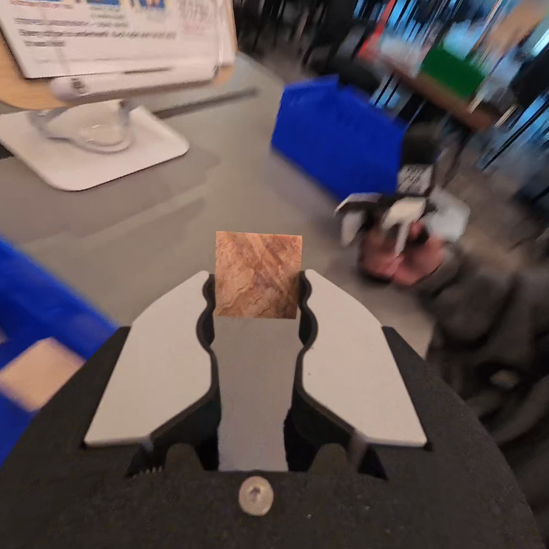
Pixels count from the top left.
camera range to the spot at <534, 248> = 275.5 centimetres
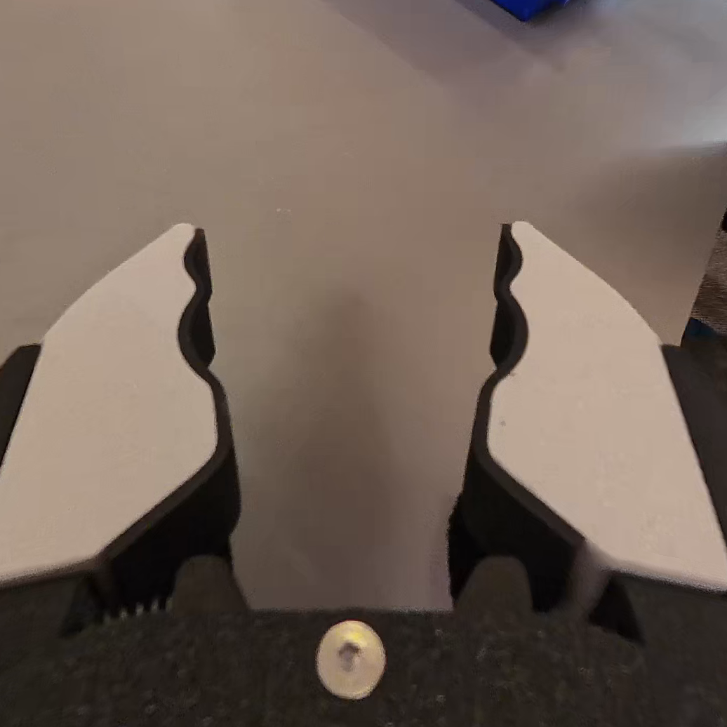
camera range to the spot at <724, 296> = 136.3 centimetres
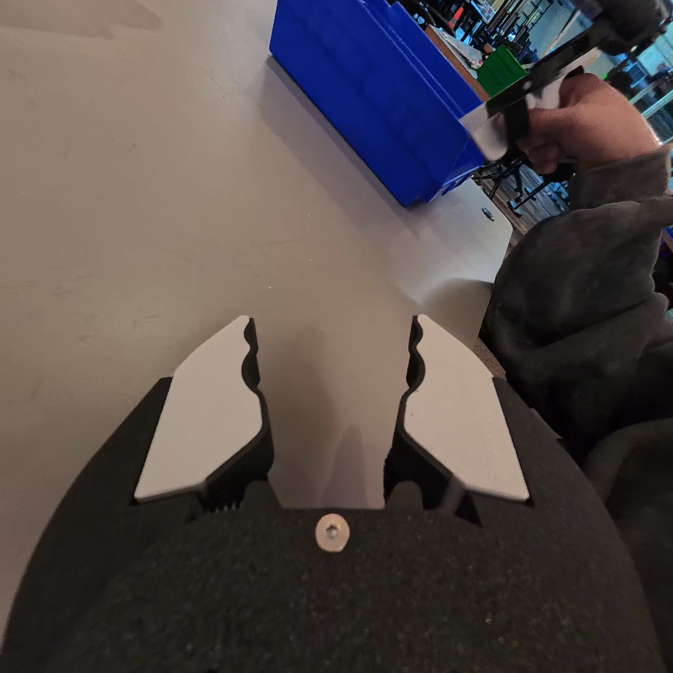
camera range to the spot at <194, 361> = 9.4 centimetres
